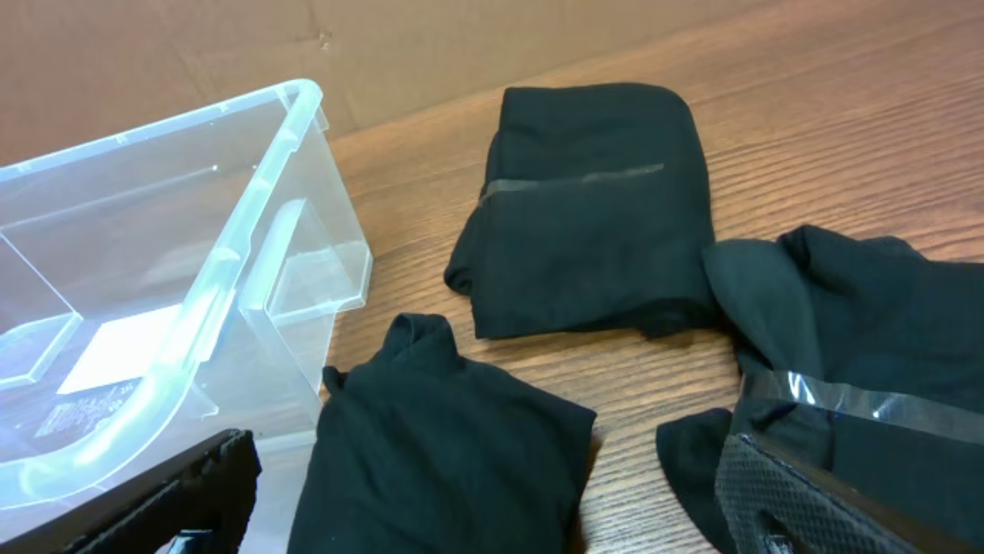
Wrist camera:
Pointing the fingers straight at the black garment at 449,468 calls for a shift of 1.6 cm left and 8.6 cm down.
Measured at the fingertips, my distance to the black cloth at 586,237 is 21.6 cm.
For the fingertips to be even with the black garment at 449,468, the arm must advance 8.1 cm.
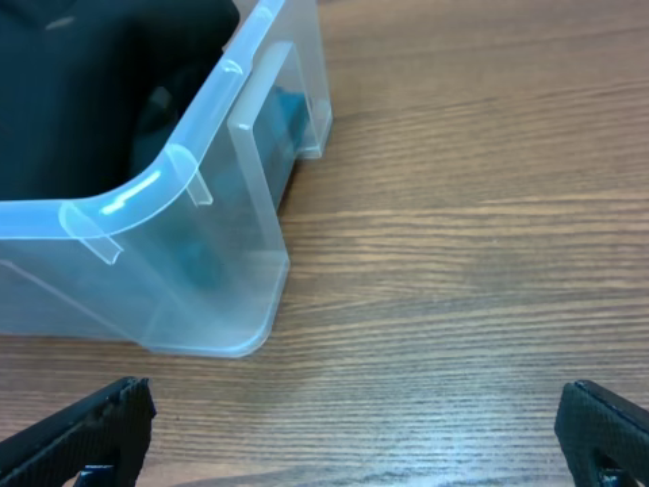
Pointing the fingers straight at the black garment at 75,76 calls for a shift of 15.3 cm left and 5.5 cm up.
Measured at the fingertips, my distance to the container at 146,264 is 11.6 cm.
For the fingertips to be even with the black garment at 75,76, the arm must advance 18.0 cm.
